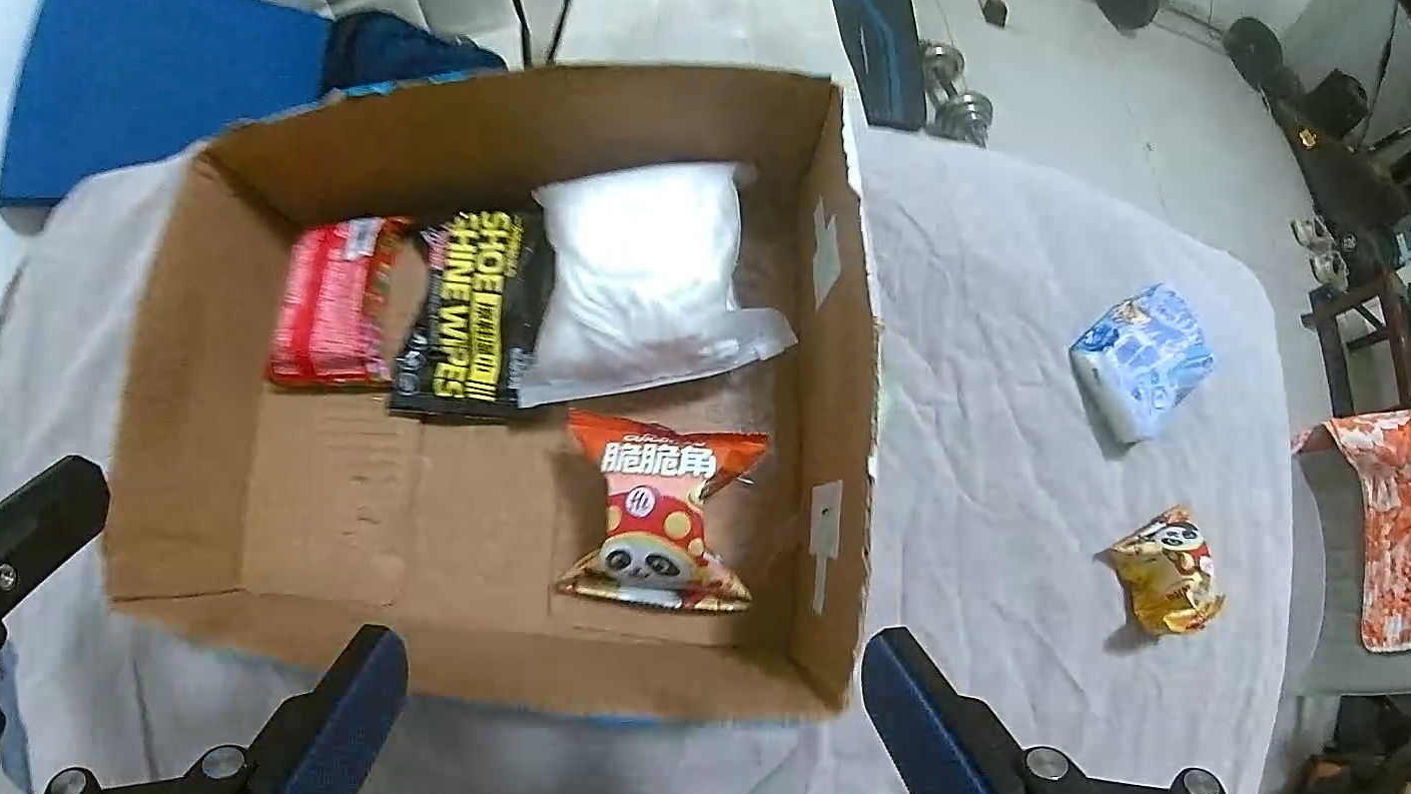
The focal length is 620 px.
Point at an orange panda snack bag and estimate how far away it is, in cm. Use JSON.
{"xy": [662, 472], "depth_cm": 24.1}
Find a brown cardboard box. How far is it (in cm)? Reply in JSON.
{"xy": [272, 522], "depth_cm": 30.9}
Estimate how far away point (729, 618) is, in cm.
28.0
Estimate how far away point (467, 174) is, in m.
0.291
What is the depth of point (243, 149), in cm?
25.1
